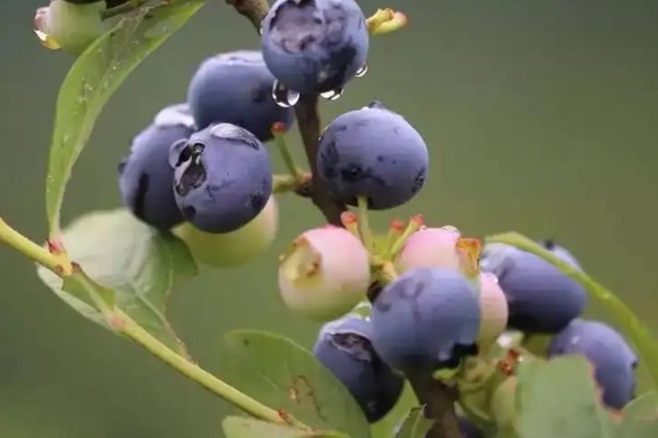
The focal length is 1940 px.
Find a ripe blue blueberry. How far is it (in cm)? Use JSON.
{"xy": [155, 169], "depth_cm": 26.6}
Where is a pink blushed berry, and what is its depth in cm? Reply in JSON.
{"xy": [324, 274], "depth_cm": 24.0}
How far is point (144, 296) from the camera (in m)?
0.267
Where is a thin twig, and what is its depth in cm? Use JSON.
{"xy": [312, 151], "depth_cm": 24.9}
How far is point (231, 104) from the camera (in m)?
0.257
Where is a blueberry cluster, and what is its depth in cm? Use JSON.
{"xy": [447, 313], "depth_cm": 23.6}
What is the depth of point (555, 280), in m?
0.263
